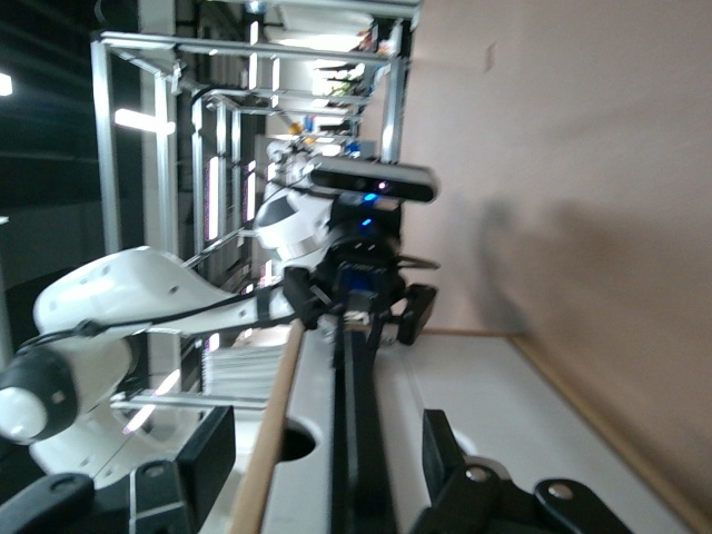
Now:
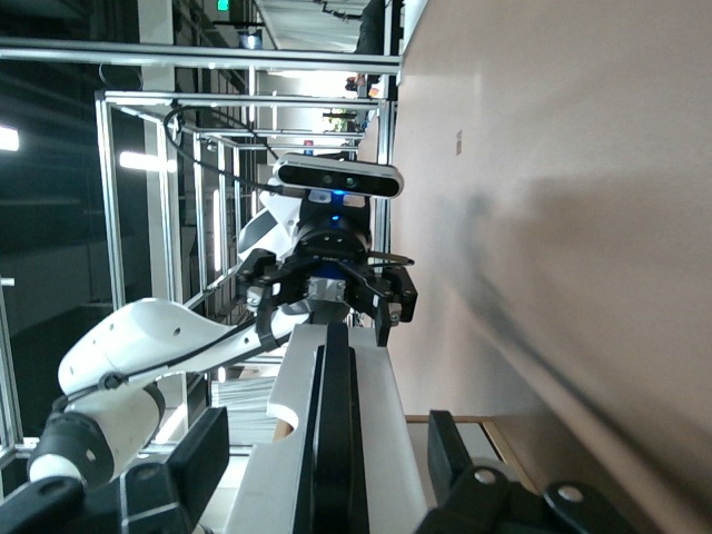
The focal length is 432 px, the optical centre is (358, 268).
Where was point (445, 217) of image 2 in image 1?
[465, 144]
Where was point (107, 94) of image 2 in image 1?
[105, 34]
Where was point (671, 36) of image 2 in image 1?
out of view
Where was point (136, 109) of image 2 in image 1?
[134, 54]
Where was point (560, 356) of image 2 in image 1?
[612, 236]
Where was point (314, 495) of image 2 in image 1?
moved
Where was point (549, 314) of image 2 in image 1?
[599, 195]
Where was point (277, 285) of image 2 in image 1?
moved
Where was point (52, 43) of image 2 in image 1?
out of view
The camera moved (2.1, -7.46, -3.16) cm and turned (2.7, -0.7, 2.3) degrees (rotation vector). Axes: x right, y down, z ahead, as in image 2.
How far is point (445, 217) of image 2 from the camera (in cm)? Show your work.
In image 1: (465, 144)
Lens distortion: small
Corrected for the turn = (465, 144) rotated by (-2.7, 0.7, -2.3) degrees = (465, 161)
Shift in y = 161 - 217 = -56 px
Pixels from centre = 161 - 268 = -107 px
Depth = (focal length × move down - pixels from centre × move ahead) / shift = (432 × (-7.46) - (-107) × (-3.16)) / (-56) = (-3222.72 - 338.12) / (-56) = -3560.84 / (-56) = 63.6 cm
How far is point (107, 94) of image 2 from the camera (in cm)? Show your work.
In image 1: (105, 34)
Lens distortion: small
Corrected for the turn = (105, 34) rotated by (-2.7, 0.7, -2.3) degrees = (109, 71)
Shift in y = 71 - 94 = -23 px
Pixels from centre = 71 - 268 = -197 px
Depth = (focal length × move down - pixels from centre × move ahead) / shift = (432 × (-7.46) - (-197) × (-3.16)) / (-23) = (-3222.72 - 622.52) / (-23) = -3845.24 / (-23) = 167.2 cm
